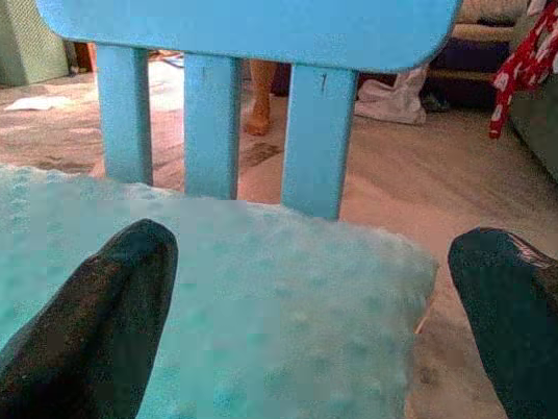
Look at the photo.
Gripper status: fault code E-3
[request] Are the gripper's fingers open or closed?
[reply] Open
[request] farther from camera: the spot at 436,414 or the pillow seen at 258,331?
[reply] spot at 436,414
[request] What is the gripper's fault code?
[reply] E-3
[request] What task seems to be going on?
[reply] Picking up or placing a cushion
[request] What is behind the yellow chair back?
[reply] The chair back is blue, not yellow; a person's bare foot is behind it
